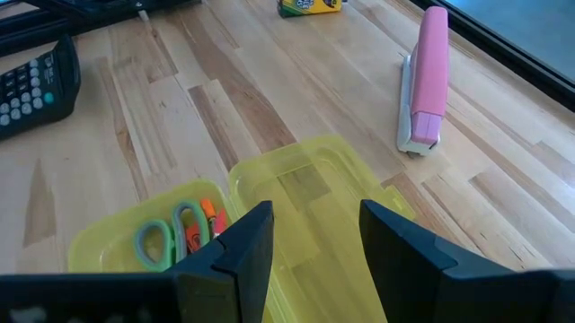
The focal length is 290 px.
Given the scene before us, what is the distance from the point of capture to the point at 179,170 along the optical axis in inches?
13.12

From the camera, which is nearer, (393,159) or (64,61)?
(393,159)

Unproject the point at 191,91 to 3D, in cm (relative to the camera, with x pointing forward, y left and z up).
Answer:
(40.3, 14.0, 9.9)

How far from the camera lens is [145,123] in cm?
37.3

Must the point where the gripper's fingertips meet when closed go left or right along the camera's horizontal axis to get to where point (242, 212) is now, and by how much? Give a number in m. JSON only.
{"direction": "left", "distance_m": 0.063}

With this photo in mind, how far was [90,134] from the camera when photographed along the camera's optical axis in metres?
0.365

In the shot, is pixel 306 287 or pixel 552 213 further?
pixel 552 213

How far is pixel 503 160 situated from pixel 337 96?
0.686 ft

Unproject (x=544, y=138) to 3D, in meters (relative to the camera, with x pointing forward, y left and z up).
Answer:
(0.343, -0.299, 0.029)

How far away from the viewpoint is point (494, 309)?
1.76 inches

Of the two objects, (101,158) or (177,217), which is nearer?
(177,217)

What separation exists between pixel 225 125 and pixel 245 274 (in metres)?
0.319

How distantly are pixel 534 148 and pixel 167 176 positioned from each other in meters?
0.425

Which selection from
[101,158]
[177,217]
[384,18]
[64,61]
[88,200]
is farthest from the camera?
[384,18]

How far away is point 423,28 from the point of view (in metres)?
0.347

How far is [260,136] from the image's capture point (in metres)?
0.356

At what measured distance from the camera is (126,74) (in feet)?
1.392

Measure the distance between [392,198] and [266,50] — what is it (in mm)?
291

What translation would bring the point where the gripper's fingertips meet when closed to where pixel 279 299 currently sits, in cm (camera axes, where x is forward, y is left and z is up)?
(14.8, 2.2, -10.3)

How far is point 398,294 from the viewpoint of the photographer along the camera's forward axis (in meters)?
0.076

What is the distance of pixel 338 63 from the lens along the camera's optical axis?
1.397 ft

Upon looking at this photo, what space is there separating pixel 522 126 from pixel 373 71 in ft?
0.648

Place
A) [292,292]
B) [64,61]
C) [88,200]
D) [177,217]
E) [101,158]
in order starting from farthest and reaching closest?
[64,61] → [101,158] → [88,200] → [177,217] → [292,292]

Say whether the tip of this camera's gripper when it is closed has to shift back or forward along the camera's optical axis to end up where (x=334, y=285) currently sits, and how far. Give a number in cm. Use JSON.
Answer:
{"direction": "forward", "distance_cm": 15.3}

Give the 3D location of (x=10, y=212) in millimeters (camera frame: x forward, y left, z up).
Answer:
(309, 304, -53)

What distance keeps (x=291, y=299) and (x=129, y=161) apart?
0.242m

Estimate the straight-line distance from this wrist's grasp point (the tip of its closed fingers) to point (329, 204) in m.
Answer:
0.200
